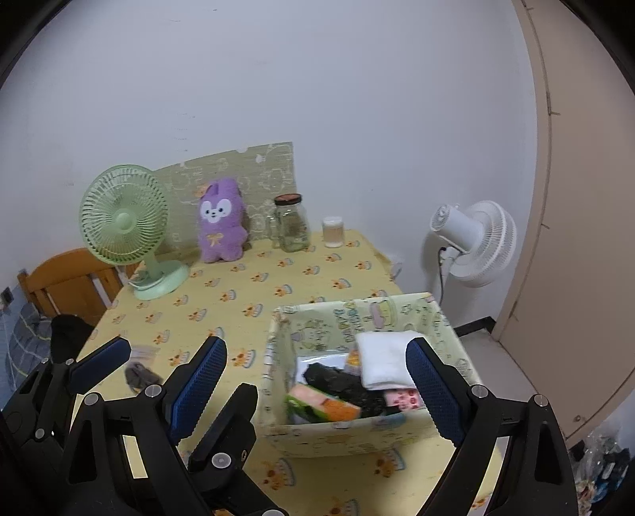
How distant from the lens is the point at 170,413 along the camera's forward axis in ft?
0.20

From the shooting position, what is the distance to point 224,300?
0.48 m

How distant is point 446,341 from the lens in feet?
0.76

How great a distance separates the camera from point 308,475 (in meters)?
0.19

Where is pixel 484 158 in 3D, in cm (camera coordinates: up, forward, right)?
(43.3, 68.6, 63.7)

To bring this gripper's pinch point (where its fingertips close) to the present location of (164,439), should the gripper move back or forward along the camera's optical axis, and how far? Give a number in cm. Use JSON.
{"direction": "back", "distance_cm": 8.1}

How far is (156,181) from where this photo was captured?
0.40 m

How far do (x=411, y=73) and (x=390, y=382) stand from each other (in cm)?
81.5

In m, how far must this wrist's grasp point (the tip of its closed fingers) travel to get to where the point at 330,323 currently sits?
0.17

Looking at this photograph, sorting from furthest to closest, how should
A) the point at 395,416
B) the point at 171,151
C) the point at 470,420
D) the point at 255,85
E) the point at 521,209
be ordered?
the point at 521,209, the point at 171,151, the point at 255,85, the point at 395,416, the point at 470,420

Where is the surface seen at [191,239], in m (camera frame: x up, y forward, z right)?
(0.107, 0.701, -0.393)

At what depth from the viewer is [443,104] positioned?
580mm

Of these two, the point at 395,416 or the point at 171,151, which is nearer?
the point at 395,416

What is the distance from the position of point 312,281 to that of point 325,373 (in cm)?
26.5

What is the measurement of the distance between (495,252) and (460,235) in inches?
4.69

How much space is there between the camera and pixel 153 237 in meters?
0.45

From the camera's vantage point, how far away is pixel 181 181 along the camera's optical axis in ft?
1.98

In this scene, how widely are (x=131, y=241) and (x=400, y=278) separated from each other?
0.87 metres

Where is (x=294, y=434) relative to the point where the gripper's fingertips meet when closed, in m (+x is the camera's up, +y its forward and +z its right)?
(-0.086, 0.028, -0.017)

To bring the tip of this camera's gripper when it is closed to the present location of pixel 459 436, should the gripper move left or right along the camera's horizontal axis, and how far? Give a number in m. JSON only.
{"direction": "right", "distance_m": 0.045}

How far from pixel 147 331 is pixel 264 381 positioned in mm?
360

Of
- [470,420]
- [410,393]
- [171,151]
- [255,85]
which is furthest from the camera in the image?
[171,151]

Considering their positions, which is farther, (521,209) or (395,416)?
(521,209)

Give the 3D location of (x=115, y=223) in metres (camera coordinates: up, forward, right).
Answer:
(0.099, 0.357, -0.396)

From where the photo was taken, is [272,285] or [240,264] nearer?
[272,285]

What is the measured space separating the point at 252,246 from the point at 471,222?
25.99 inches

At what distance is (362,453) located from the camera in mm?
206
